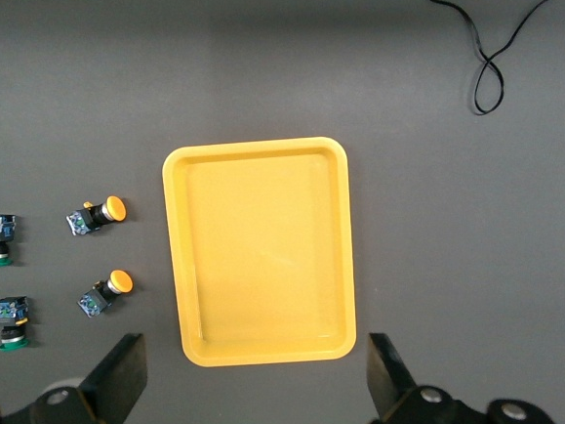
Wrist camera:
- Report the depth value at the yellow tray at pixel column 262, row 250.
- about 22.8 inches
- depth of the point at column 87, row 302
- about 22.1 inches
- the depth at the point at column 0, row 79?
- about 21.7 inches
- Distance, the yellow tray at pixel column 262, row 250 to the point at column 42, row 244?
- about 13.6 inches
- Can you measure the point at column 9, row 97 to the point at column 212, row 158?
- about 12.7 inches
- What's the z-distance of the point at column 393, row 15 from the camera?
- about 21.5 inches
